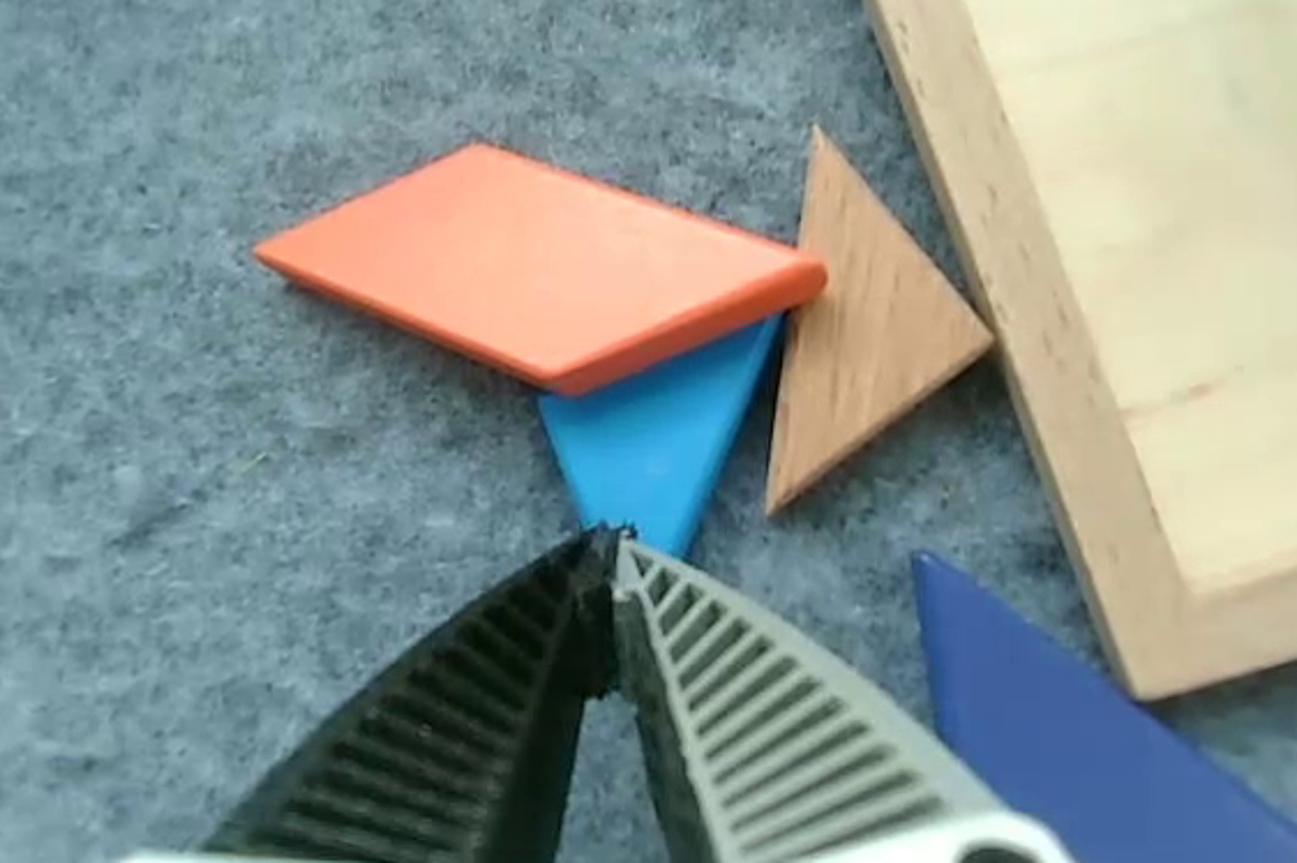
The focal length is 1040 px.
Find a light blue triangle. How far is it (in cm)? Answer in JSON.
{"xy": [661, 441], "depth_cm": 12.4}
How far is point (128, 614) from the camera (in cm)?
14.2
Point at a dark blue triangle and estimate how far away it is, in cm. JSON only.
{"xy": [1088, 799], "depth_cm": 11.2}
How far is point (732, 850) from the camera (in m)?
0.077
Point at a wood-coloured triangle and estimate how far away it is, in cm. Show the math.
Position in the image: (868, 326)
Edge pixels: (789, 320), (988, 348)
Size in the image = √((988 - 789)² + (348 - 320)²) = 201 px
Actual size ≈ 2.3 cm
Distance from the camera = focal length · actual size / size in the image = 1040 · 2.3 / 201 = 11.9 cm
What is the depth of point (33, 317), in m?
0.147
